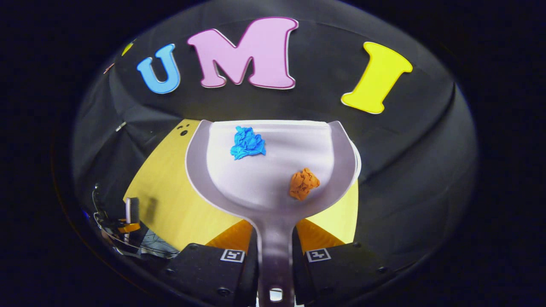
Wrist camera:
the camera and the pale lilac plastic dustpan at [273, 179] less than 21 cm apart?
Yes.
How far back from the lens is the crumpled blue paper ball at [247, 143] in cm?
16.8
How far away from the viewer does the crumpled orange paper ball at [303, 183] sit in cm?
15.2
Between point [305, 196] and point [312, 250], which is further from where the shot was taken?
point [305, 196]
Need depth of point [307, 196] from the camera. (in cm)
14.7
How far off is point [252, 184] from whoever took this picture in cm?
15.2
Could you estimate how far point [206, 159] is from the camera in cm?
16.1
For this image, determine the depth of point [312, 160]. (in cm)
16.2
